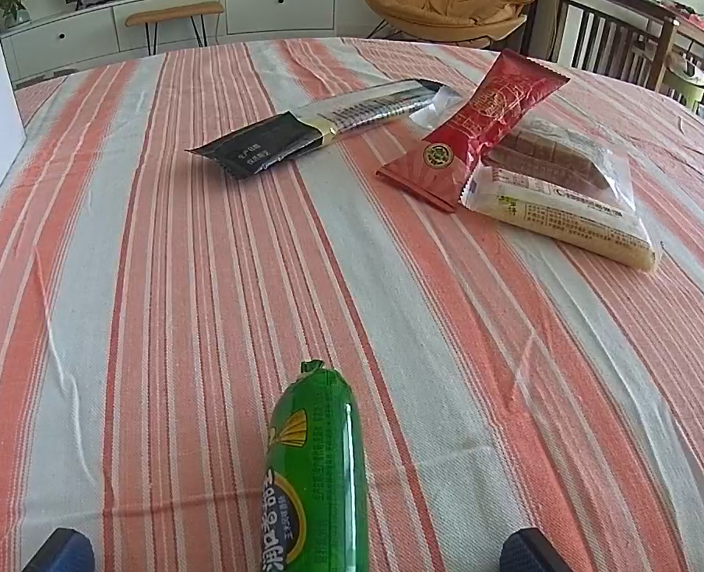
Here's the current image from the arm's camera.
Q: Which object lies further away from the lens, the spot at pixel (367, 157) or the spot at pixel (219, 100)?
A: the spot at pixel (219, 100)
Q: Check whether the spot at pixel (534, 366) lies at a greater depth than the spot at pixel (291, 33).
A: no
Q: Estimate the distance from the camera to the spot at pixel (473, 480). (in cm) Roughly is fine.
A: 12 centimetres
